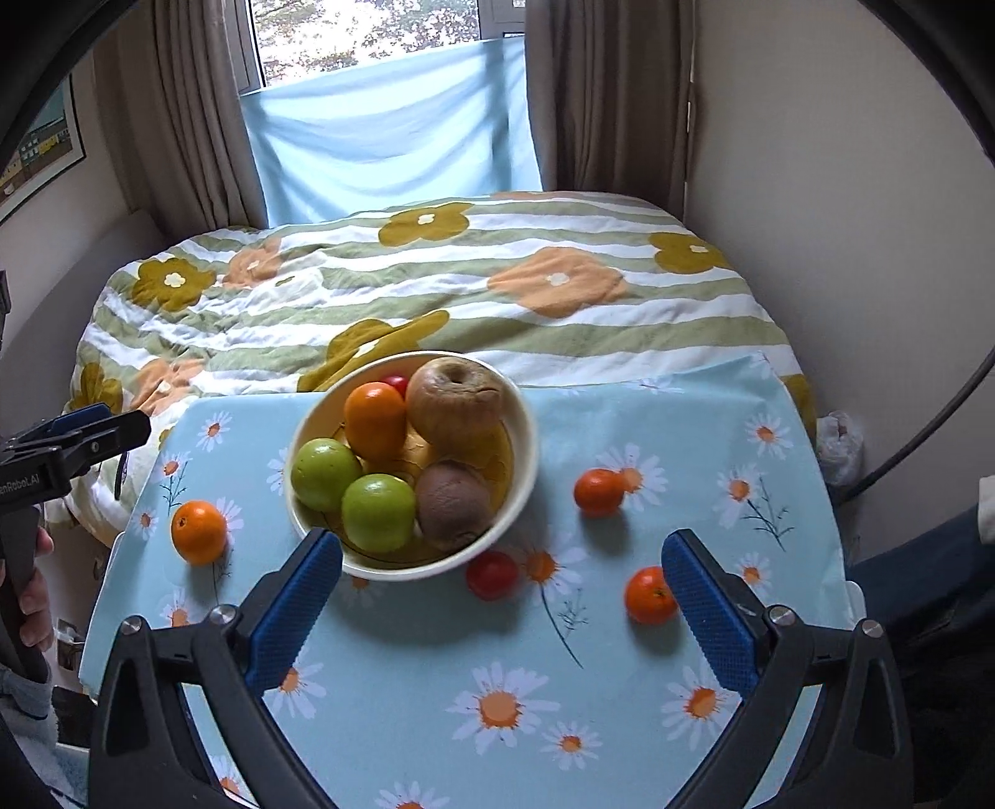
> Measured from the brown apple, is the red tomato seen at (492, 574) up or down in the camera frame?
Down
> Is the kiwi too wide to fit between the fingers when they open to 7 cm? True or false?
False
